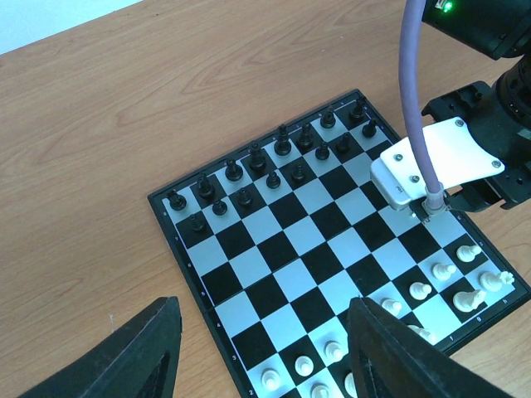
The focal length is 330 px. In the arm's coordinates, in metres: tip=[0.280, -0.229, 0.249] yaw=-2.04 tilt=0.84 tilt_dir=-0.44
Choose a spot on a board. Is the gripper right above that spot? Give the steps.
Board: at (275, 267)
Going straight down, the gripper lands at: (272, 332)
Error right in the picture ~ 0.004 m
Error up in the picture ~ 0.059 m
Picture right, in the arm's axes = (cos(yaw), sin(yaw)) = (cos(-2.04), sin(-2.04)) = (-0.452, -0.892)
Picture up, in the arm's axes = (-sin(yaw), cos(yaw)) = (0.892, -0.452)
Move = error right * picture right + error up * picture up = 0.004 * (-0.452, -0.892) + 0.059 * (0.892, -0.452) = (0.051, -0.030) m
Goal = tip + move = (0.280, -0.229) + (0.051, -0.030) = (0.331, -0.259) m
Distance to move = sqrt(0.051**2 + (-0.030)**2) = 0.059 m
Lined up (within 0.02 m)? 0.059 >= 0.02, so no
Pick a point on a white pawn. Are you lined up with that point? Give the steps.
White pawn: at (491, 281)
Going straight down, the gripper lands at: (272, 332)
Error right in the picture ~ 0.201 m
Error up in the picture ~ 0.042 m
Picture right, in the arm's axes = (cos(yaw), sin(yaw)) = (cos(-2.04), sin(-2.04)) = (-0.452, -0.892)
Picture up, in the arm's axes = (-sin(yaw), cos(yaw)) = (0.892, -0.452)
Move = error right * picture right + error up * picture up = 0.201 * (-0.452, -0.892) + 0.042 * (0.892, -0.452) = (-0.053, -0.198) m
Goal = tip + move = (0.280, -0.229) + (-0.053, -0.198) = (0.227, -0.427) m
Distance to move = sqrt((-0.053)**2 + (-0.198)**2) = 0.205 m
Lined up (within 0.02 m)? 0.205 >= 0.02, so no
